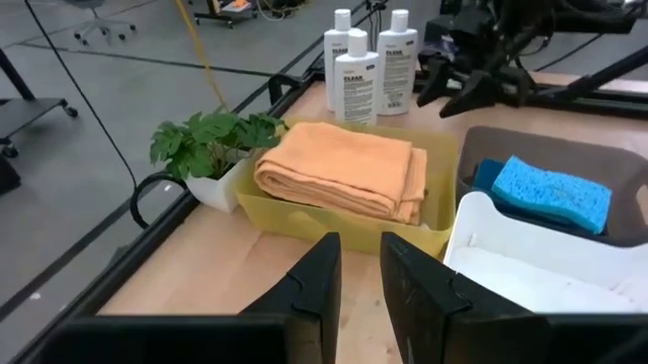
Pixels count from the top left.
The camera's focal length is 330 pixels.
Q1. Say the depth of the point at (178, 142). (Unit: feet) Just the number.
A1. 1.2

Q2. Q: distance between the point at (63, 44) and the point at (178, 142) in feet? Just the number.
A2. 15.1

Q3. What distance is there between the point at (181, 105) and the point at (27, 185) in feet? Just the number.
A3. 3.6

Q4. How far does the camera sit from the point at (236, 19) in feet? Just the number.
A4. 13.3

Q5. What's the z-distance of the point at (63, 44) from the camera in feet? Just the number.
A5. 12.0

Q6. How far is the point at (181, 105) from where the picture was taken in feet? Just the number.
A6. 8.3

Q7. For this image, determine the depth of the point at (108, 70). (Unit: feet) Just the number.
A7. 10.3

